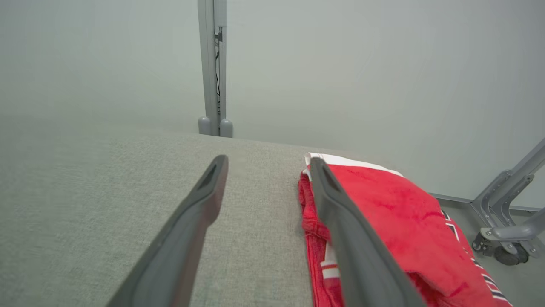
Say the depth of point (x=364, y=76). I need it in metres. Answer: 0.552 m.
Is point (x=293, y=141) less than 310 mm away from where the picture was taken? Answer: Nope.
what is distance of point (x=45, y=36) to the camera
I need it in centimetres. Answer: 53.0 cm.
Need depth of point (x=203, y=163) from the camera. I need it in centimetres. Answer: 31.4 cm.
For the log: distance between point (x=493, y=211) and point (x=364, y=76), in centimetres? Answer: 63.3 cm.
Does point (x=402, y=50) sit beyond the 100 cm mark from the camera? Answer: Nope.
